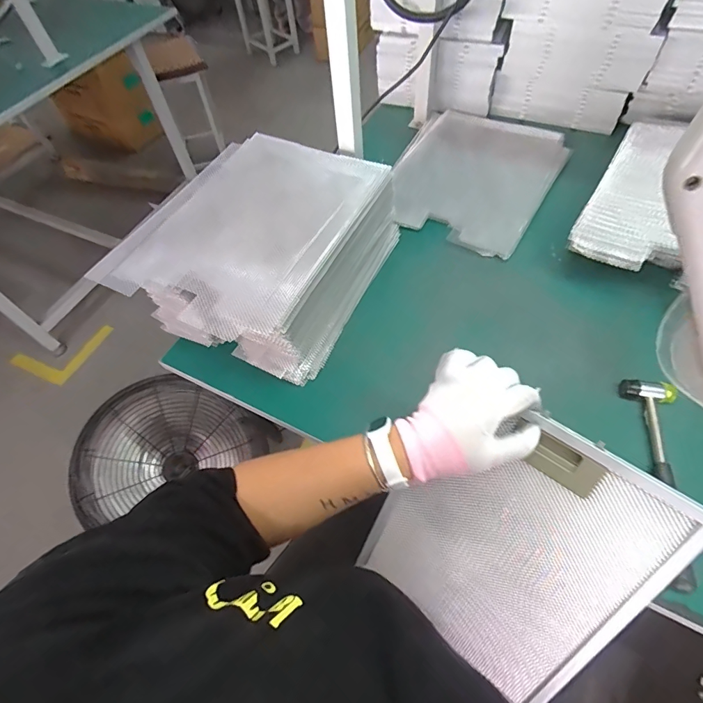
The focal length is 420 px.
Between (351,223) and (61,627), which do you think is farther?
(351,223)

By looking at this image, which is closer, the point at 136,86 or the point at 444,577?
the point at 444,577

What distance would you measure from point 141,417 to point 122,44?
111.5cm

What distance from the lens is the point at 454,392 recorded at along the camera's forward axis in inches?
16.28

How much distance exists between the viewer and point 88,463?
0.945m

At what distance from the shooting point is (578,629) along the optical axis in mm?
436

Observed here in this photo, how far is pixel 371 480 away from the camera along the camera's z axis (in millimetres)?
411

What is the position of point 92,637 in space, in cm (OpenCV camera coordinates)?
(-13.3, 14.7, 21.6)

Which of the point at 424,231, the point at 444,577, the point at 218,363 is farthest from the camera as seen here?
the point at 424,231

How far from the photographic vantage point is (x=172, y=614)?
256 mm

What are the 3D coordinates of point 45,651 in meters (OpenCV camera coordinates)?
(-0.145, 0.142, 0.200)

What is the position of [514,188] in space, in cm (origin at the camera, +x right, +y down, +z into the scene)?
(29.6, -29.6, 76.4)

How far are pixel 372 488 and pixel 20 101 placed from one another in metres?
1.389

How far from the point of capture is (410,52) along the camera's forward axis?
0.835 meters

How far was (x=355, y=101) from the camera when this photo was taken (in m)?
0.624

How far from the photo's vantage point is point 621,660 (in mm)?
924

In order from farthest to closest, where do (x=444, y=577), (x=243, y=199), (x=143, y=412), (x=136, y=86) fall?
(x=136, y=86)
(x=143, y=412)
(x=243, y=199)
(x=444, y=577)

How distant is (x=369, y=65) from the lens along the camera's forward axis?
907 millimetres

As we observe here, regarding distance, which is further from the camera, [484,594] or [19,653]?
[484,594]

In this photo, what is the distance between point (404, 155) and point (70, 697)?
0.888 metres

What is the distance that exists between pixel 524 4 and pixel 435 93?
0.713 ft

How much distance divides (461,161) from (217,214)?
1.606 feet

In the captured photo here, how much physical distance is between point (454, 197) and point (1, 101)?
4.160 feet
